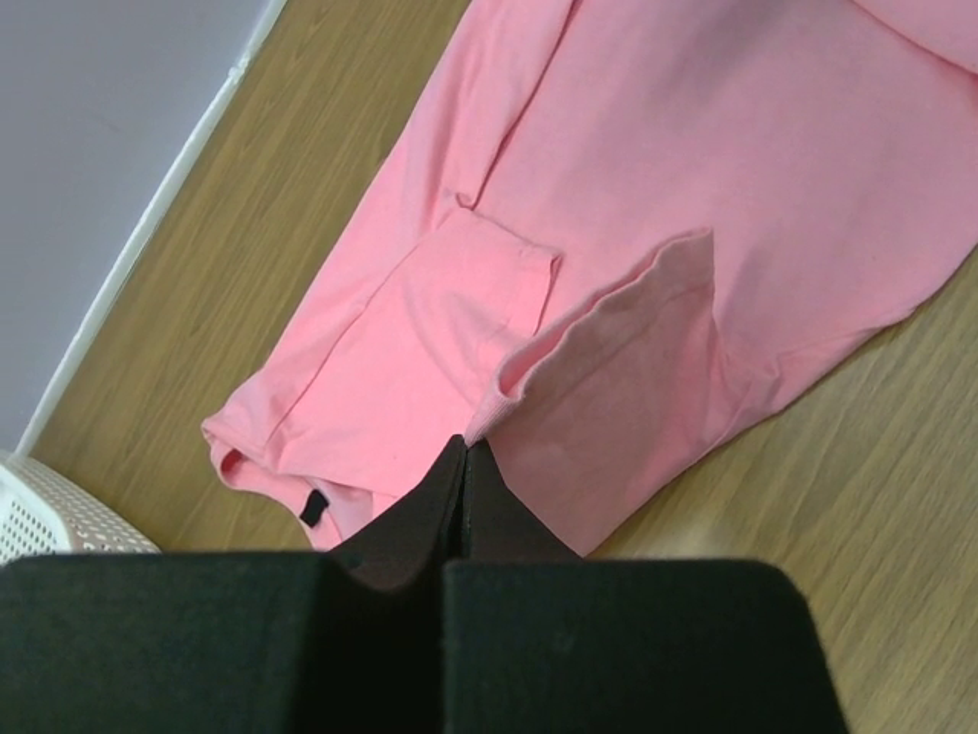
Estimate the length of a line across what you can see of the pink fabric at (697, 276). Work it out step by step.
Actual size ~ 36.3 cm
Opposite edges: (318, 276), (948, 276)
Size in pixels = 948 - 318 = 630 px
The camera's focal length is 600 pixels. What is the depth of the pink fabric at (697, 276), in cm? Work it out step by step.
Distance = focal length * actual size / size in pixels = 600 * 36.3 / 630 = 34.6 cm
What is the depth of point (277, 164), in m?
0.505
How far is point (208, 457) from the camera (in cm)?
45.2
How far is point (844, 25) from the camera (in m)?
0.296
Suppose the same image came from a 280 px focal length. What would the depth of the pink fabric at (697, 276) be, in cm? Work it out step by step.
Distance = focal length * actual size / size in pixels = 280 * 36.3 / 630 = 16.1 cm
